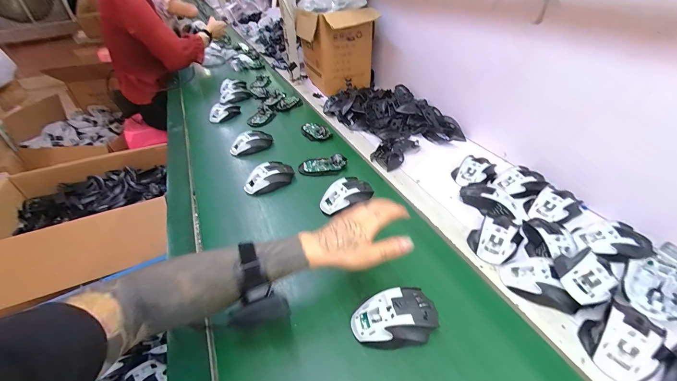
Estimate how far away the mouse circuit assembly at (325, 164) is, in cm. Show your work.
Opposite edges: (298, 171), (347, 161)
Real size ≈ 12.0 cm
Apparent size = √((347 - 298)² + (171 - 161)²) = 50 px
Focal length ≈ 300 px
Depth = focal length × real size / apparent size = 300 × 12.0 / 50 = 72.0 cm
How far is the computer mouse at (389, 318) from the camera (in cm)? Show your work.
Opposite edges: (350, 318), (438, 318)
Real size ≈ 11.8 cm
Apparent size = 438 - 350 = 88 px
Depth = focal length × real size / apparent size = 300 × 11.8 / 88 = 40.2 cm
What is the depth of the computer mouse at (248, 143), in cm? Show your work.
Opposite edges: (229, 150), (272, 137)
Real size ≈ 12.1 cm
Apparent size = √((272 - 229)² + (150 - 137)²) = 45 px
Depth = focal length × real size / apparent size = 300 × 12.1 / 45 = 80.7 cm
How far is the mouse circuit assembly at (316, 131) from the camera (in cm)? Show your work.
Opposite edges: (301, 130), (332, 134)
Real size ≈ 9.1 cm
Apparent size = √((332 - 301)² + (134 - 130)²) = 31 px
Depth = focal length × real size / apparent size = 300 × 9.1 / 31 = 88.1 cm
